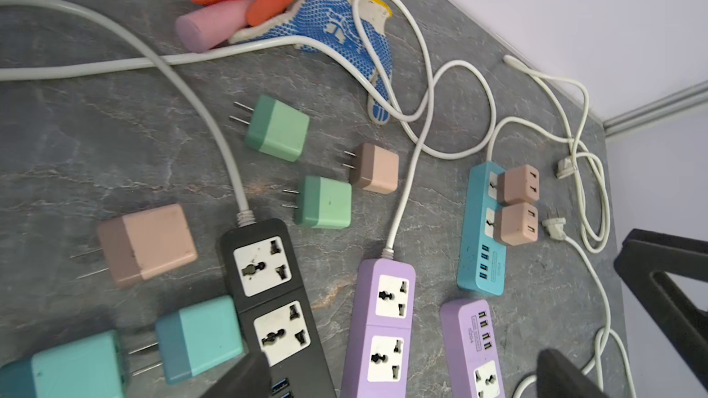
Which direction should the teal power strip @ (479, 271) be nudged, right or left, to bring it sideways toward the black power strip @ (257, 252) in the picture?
left
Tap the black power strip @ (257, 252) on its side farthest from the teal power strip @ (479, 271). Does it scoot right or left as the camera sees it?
right
